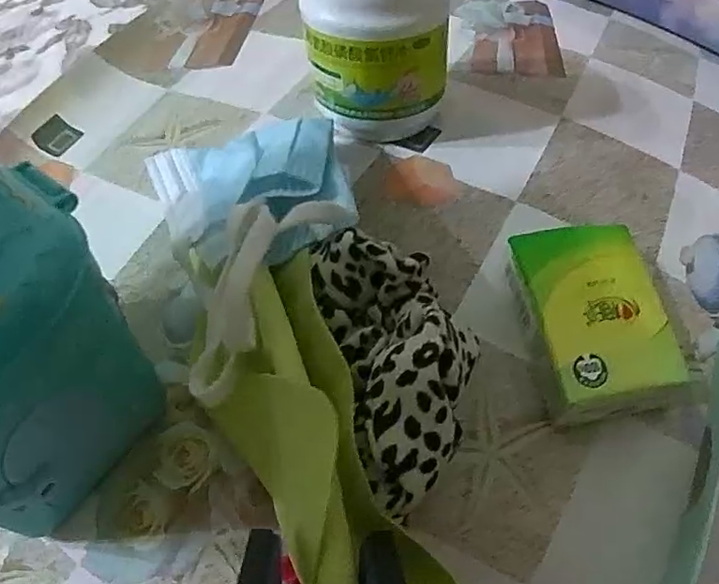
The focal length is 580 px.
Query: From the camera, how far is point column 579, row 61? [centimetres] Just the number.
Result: 29.0
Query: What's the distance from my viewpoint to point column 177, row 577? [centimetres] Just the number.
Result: 15.1
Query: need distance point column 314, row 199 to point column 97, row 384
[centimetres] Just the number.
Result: 8.4
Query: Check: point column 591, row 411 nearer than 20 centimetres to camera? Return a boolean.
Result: True
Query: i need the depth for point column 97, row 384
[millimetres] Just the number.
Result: 140
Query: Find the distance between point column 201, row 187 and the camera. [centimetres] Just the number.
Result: 20.1
